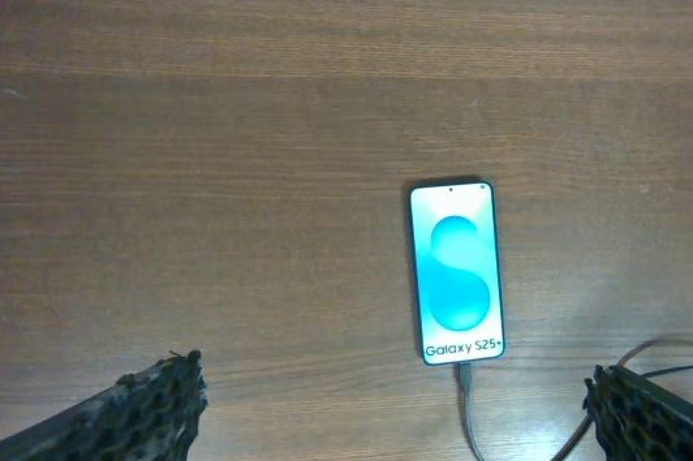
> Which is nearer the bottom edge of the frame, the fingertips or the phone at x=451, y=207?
the fingertips
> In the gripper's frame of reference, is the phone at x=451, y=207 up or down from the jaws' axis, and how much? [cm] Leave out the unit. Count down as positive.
7.0
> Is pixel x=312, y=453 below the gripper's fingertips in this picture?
yes
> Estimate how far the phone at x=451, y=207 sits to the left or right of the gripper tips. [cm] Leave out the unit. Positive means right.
4.1
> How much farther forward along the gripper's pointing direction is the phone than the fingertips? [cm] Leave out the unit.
27.5
